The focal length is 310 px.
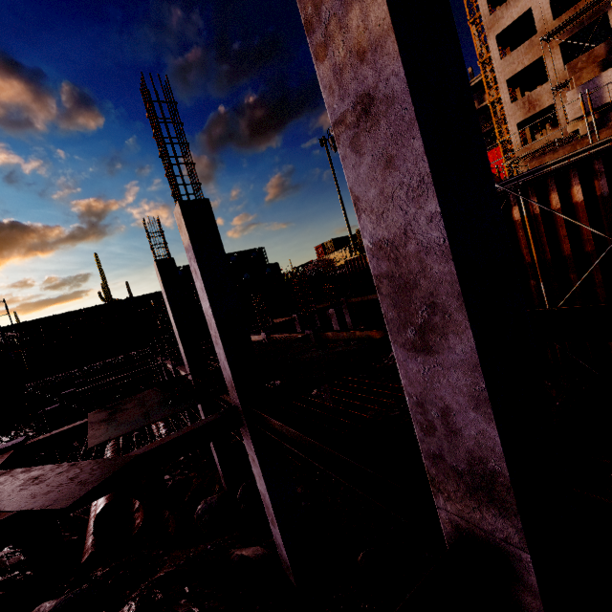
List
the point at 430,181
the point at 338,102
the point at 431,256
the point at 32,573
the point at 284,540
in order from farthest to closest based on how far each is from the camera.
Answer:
the point at 32,573 → the point at 284,540 → the point at 338,102 → the point at 431,256 → the point at 430,181

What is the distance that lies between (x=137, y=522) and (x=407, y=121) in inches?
472

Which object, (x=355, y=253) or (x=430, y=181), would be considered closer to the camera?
(x=430, y=181)

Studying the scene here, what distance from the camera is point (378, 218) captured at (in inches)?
76.3

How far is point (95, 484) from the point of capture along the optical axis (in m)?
4.45

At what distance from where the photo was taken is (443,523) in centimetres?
220

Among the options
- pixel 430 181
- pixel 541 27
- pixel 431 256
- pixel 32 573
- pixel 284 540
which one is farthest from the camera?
pixel 541 27

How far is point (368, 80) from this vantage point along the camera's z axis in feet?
5.67

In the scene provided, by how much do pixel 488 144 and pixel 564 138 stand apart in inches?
1442

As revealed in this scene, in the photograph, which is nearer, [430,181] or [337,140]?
[430,181]

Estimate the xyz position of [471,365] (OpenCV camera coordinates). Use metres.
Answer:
(0.91, 0.33, 1.68)

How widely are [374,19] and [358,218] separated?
102 centimetres

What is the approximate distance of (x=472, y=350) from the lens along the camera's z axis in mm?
1647

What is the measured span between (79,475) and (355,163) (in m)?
6.14

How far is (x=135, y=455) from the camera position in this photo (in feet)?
16.7

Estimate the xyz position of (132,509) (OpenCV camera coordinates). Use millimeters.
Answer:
(-5716, 6693, 10078)

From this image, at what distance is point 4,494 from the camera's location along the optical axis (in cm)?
504

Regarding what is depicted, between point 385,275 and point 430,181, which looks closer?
point 430,181

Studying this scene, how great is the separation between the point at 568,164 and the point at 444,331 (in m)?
9.83

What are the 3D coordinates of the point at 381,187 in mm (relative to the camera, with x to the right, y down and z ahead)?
(455, -716, 1856)

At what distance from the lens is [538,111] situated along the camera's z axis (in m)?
26.8

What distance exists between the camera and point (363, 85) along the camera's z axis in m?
1.76

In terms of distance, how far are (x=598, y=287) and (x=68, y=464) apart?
516 inches
